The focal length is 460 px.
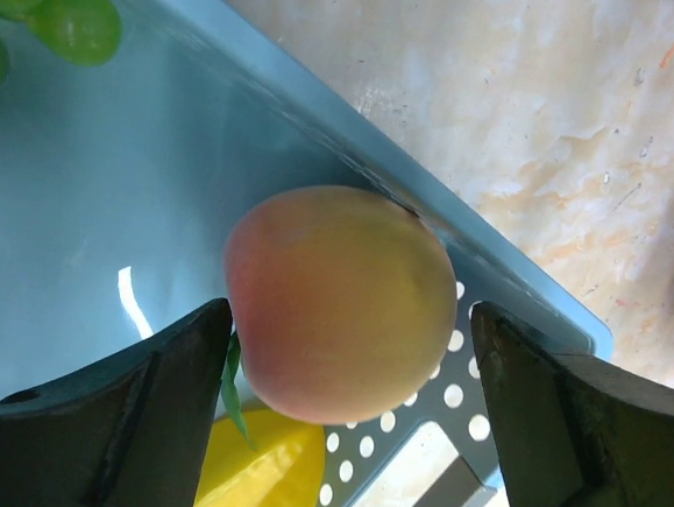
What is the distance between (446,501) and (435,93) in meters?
0.147

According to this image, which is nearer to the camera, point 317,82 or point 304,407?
point 317,82

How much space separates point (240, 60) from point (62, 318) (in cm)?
13.4

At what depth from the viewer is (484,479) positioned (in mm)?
148

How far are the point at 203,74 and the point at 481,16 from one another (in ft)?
0.333

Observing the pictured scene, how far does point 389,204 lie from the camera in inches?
5.36

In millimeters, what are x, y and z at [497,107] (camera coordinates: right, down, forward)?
(65, -59, 183)

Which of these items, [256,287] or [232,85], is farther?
[232,85]

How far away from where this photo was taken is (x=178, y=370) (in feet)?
0.354

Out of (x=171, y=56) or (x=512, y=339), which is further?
(x=171, y=56)

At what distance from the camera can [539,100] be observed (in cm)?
18.7

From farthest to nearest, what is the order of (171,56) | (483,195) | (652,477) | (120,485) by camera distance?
1. (483,195)
2. (171,56)
3. (120,485)
4. (652,477)

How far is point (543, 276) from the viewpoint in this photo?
11.4 centimetres

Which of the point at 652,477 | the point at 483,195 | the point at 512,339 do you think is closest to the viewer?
the point at 652,477

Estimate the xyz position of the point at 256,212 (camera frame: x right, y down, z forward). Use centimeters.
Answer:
(-2.3, -1.2, 13.2)

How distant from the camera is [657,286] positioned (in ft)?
0.900

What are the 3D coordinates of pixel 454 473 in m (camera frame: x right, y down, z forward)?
(0.041, 0.076, 0.156)

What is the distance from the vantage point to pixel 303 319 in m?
0.116

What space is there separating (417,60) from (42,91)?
4.70 inches

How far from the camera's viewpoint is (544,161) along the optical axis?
202 millimetres

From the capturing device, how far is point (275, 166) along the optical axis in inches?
6.33

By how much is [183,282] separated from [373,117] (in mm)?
93

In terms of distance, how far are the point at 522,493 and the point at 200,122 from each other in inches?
5.44
